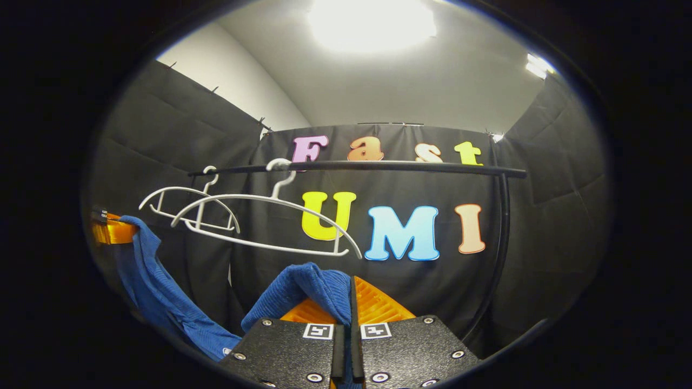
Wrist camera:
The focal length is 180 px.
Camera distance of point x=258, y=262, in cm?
I'd estimate 84.5cm.

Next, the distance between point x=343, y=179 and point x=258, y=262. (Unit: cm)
~74.5cm

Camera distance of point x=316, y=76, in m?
Its depth is about 1.761m.

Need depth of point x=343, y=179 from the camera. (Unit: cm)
I'd say 97.2cm.

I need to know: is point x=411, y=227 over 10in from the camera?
yes

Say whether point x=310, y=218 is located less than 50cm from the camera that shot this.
no

